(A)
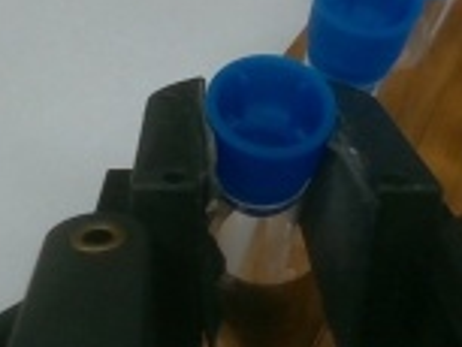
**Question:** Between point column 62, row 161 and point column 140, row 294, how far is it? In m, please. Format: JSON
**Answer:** {"result_m": 0.176}

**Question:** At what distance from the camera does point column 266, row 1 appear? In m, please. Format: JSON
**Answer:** {"result_m": 0.288}

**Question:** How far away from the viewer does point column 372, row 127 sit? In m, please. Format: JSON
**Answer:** {"result_m": 0.088}

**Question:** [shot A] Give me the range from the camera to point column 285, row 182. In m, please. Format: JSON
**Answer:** {"result_m": 0.090}

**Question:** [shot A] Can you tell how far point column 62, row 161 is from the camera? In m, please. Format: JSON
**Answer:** {"result_m": 0.230}

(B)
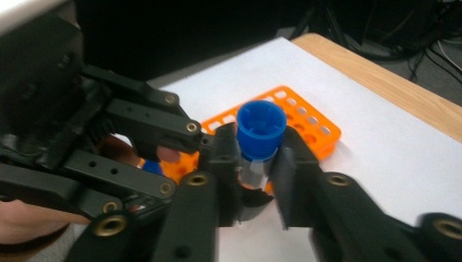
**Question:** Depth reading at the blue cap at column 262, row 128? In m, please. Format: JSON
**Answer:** {"result_m": 0.095}

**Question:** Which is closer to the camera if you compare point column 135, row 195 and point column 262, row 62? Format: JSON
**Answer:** {"result": "point column 135, row 195"}

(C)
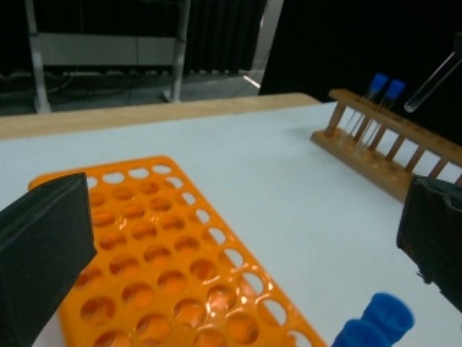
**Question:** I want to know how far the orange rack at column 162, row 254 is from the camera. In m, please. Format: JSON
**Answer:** {"result_m": 0.210}

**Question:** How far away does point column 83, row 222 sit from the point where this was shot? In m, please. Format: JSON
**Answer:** {"result_m": 0.081}

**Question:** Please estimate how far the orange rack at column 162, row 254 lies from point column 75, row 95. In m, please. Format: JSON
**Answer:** {"result_m": 1.904}

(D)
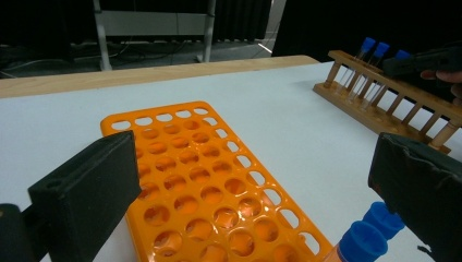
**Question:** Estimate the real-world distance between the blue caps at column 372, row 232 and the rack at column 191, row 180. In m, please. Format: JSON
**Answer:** {"result_m": 0.133}

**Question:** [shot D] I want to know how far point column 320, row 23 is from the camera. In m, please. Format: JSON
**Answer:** {"result_m": 1.222}

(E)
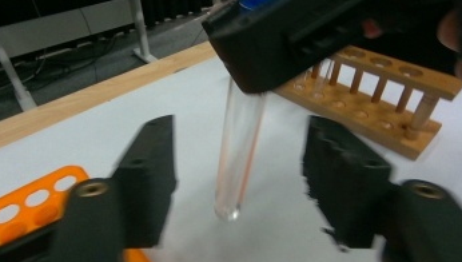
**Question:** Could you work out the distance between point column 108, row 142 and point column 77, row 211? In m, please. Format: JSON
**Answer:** {"result_m": 0.304}

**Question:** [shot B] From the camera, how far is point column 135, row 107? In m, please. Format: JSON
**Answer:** {"result_m": 0.135}

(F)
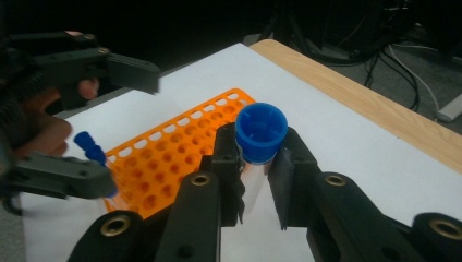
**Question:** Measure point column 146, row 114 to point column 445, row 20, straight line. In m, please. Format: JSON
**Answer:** {"result_m": 1.758}

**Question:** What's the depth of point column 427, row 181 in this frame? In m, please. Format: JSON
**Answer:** {"result_m": 0.306}

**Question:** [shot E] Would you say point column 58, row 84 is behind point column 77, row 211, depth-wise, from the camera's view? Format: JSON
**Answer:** {"result": true}

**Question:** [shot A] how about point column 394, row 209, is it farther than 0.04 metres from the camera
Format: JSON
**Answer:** {"result": true}

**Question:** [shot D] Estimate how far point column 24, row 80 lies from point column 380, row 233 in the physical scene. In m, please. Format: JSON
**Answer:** {"result_m": 0.510}

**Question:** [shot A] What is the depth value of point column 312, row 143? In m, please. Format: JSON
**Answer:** {"result_m": 0.085}

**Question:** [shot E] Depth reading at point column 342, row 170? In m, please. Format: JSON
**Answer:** {"result_m": 0.082}

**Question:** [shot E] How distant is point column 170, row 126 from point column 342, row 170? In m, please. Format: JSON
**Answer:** {"result_m": 0.057}

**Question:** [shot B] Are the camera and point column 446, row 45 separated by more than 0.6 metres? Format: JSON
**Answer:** {"result": true}

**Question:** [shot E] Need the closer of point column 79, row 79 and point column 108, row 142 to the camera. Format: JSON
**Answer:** {"result": "point column 108, row 142"}

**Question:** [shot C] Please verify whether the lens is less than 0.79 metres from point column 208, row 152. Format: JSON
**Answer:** {"result": true}

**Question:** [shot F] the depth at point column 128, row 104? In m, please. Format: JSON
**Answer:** {"result_m": 0.463}

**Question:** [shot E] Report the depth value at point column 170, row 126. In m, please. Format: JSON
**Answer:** {"result_m": 0.101}

